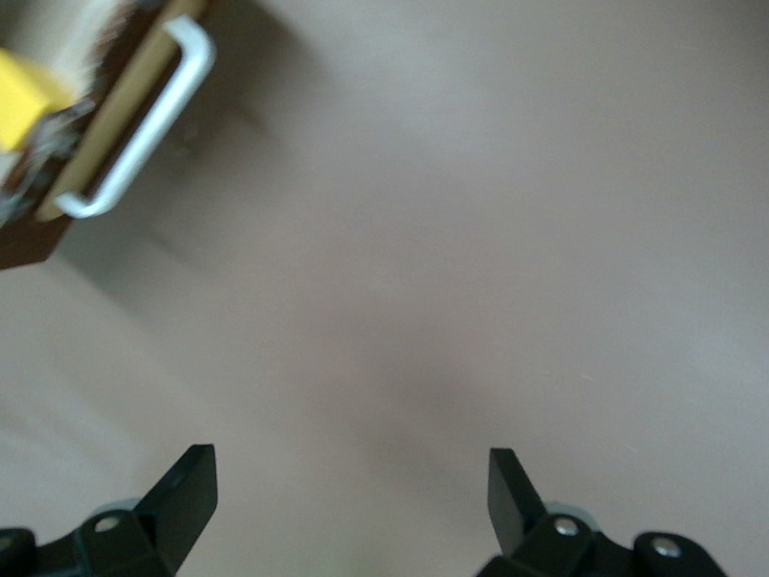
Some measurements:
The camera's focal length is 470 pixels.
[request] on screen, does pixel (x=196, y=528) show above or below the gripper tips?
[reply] below
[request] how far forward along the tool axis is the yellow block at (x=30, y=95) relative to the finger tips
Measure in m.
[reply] 0.185 meters
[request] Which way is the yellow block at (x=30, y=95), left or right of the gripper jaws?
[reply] left
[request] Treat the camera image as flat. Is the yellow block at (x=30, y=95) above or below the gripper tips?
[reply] above
